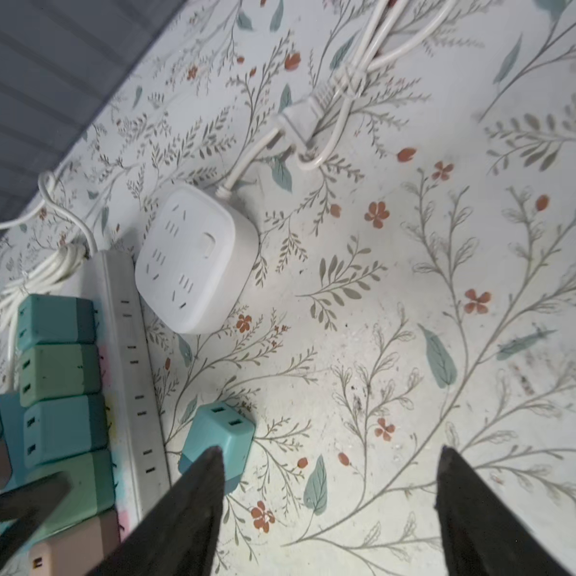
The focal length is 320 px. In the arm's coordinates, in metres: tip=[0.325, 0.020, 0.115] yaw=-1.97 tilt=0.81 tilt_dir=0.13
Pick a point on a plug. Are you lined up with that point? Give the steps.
Plug: at (218, 428)
Going straight down, the gripper lands at: (412, 409)
Error right in the picture ~ -0.127 m
Error up in the picture ~ -0.016 m
Picture right, in the arm's axes = (cos(yaw), sin(yaw)) = (cos(-1.97), sin(-1.97)) = (-0.389, -0.921)
Picture up, in the arm's axes = (-sin(yaw), cos(yaw)) = (0.921, -0.389)
Move = error right * picture right + error up * picture up = -0.127 * (-0.389, -0.921) + (-0.016) * (0.921, -0.389) = (0.035, 0.123) m
New position = tip + move = (0.325, 0.020) + (0.035, 0.123) = (0.360, 0.143) m
Length of the move = sqrt(0.035**2 + 0.123**2) = 0.128 m
Lined up (within 0.02 m)? 0.128 >= 0.02, so no
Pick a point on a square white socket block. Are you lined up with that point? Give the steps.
Square white socket block: at (195, 259)
Going straight down, the gripper lands at: (412, 409)
Error right in the picture ~ -0.152 m
Error up in the picture ~ 0.095 m
Picture right, in the arm's axes = (cos(yaw), sin(yaw)) = (cos(-1.97), sin(-1.97)) = (-0.389, -0.921)
Picture up, in the arm's axes = (-sin(yaw), cos(yaw)) = (0.921, -0.389)
Move = error right * picture right + error up * picture up = -0.152 * (-0.389, -0.921) + 0.095 * (0.921, -0.389) = (0.147, 0.103) m
New position = tip + move = (0.325, 0.020) + (0.147, 0.103) = (0.472, 0.123) m
Length of the move = sqrt(0.147**2 + 0.103**2) = 0.179 m
Lined up (within 0.02 m)? 0.179 >= 0.02, so no
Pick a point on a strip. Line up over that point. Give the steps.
Strip: at (130, 349)
Going straight down, the gripper lands at: (412, 409)
Error right in the picture ~ -0.244 m
Error up in the picture ~ 0.034 m
Picture right, in the arm's axes = (cos(yaw), sin(yaw)) = (cos(-1.97), sin(-1.97)) = (-0.389, -0.921)
Picture up, in the arm's axes = (-sin(yaw), cos(yaw)) = (0.921, -0.389)
Move = error right * picture right + error up * picture up = -0.244 * (-0.389, -0.921) + 0.034 * (0.921, -0.389) = (0.126, 0.211) m
New position = tip + move = (0.325, 0.020) + (0.126, 0.211) = (0.451, 0.231) m
Length of the move = sqrt(0.126**2 + 0.211**2) = 0.246 m
Lined up before the move (within 0.02 m)? 0.246 >= 0.02, so no
